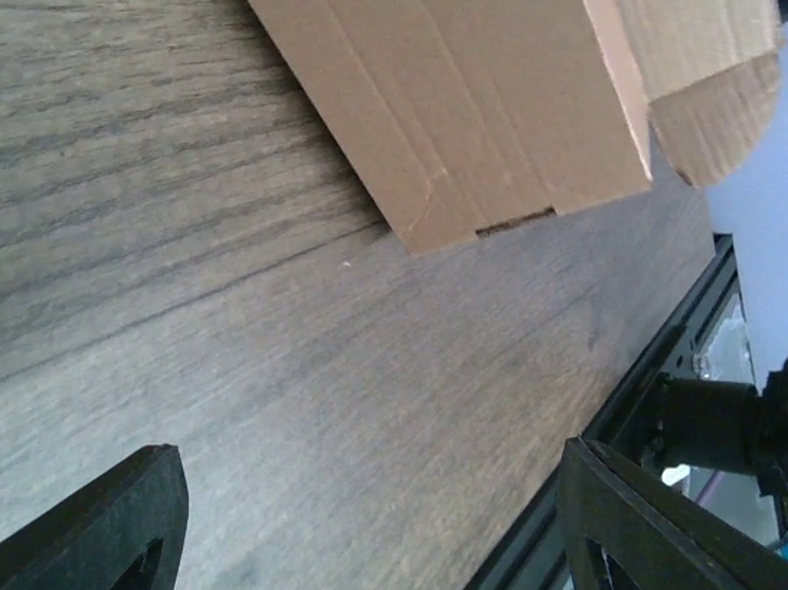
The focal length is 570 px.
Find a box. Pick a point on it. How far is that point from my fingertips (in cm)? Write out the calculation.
Where the fingertips would meet: pixel (372, 476), depth ≈ 9.5 cm
Box: pixel (489, 65), depth ≈ 16.8 cm
Ahead = object depth - fingertip depth = 16.8 - 9.5 = 7.3 cm
Right of the fingertips ≈ 3.5 cm
Down from the fingertips ≈ -9.6 cm
Total distance = sqrt(ahead^2 + right^2 + down^2) = sqrt(7.3^2 + 3.5^2 + (-9.6)^2) = 12.6 cm
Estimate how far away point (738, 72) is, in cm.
17.4
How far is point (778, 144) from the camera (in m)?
0.58
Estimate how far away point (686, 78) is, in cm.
17.9
